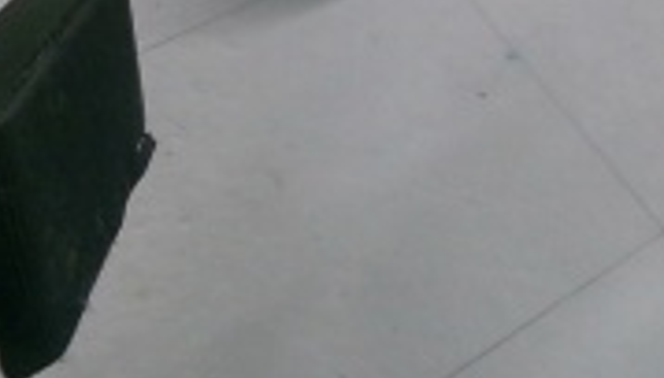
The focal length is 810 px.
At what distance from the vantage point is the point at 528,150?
0.168 m

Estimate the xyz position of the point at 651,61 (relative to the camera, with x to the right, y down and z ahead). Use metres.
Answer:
(0.073, -0.029, 0.177)

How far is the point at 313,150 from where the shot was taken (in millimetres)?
168

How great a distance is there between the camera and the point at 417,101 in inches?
6.81

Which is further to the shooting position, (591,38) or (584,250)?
(591,38)

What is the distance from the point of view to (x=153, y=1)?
0.605ft

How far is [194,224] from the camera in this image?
16.2cm

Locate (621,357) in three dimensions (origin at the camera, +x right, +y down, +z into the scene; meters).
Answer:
(0.054, 0.031, 0.150)

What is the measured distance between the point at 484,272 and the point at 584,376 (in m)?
0.026

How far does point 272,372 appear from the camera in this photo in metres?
0.150

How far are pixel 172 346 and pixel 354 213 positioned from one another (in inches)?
1.65

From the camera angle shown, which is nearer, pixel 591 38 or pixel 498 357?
pixel 498 357

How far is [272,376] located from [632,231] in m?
0.075

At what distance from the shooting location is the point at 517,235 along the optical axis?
0.160 meters

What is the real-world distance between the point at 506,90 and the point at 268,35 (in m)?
0.054

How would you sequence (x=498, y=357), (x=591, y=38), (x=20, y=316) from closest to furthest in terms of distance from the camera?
(x=20, y=316) → (x=498, y=357) → (x=591, y=38)

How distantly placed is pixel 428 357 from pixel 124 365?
0.179 ft

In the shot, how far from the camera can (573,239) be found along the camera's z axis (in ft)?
0.525

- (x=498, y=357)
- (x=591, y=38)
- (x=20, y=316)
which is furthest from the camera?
(x=591, y=38)

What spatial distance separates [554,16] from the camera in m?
0.182

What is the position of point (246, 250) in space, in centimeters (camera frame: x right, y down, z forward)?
(-1.6, 1.1, 16.0)

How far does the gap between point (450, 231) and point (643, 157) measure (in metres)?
0.045

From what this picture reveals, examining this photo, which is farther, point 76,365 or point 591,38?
point 591,38
